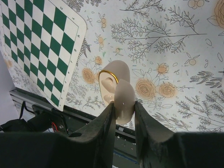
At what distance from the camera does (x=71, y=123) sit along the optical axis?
1.688 ft

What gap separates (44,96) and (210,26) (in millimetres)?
518

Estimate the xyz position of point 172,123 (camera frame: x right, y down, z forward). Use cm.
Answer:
(11.1, 7.3, 27.5)

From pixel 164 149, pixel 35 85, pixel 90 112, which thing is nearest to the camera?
pixel 164 149

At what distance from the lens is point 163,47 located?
23.4 centimetres

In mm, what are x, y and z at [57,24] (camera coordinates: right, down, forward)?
(-124, -135, 365)

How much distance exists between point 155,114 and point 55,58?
292mm

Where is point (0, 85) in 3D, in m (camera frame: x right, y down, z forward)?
(-0.494, 0.007, 0.733)

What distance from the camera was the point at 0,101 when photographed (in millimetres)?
742

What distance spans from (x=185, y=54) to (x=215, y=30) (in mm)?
48

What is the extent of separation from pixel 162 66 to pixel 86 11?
0.579 ft

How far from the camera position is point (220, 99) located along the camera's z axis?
209mm

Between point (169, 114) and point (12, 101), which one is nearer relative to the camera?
point (169, 114)

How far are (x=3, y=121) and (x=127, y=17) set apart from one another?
0.80m

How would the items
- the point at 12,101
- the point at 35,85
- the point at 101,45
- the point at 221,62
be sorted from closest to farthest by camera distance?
the point at 221,62 < the point at 101,45 < the point at 35,85 < the point at 12,101

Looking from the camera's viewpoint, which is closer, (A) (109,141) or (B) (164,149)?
(B) (164,149)

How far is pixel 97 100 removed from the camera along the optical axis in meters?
0.39

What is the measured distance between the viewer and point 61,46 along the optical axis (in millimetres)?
387

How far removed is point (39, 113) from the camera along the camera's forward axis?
602mm

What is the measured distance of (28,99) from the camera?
648mm

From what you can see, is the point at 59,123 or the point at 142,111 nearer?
the point at 142,111

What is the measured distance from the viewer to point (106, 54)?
1.015ft

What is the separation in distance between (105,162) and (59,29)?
0.34m
